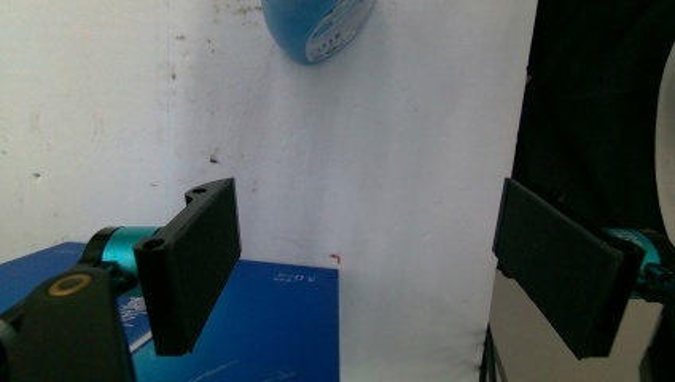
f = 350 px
Is point [293, 362] nearer to the point the photo was taken from than point [378, 179]? (Y/N) Answer: Y.
Range to point [242, 34]? No need to be exact. Answer: About 284 mm.
Which sits in front relative to the camera, point [605, 347] or point [220, 191]? Answer: Point [605, 347].
Distance from point [242, 34] to point [378, 179]? No need to be exact. Answer: About 165 mm.
If you stretched a string from point [499, 335] straight to point [540, 29], how long would it be? No need to be exact. Answer: About 293 mm.
What distance is there between point [220, 191] and point [293, 362]? No need to be exact. Answer: About 127 mm.
Tell me the distance from the viewpoint to point [499, 335]. No need to be exact. Answer: About 325 mm.
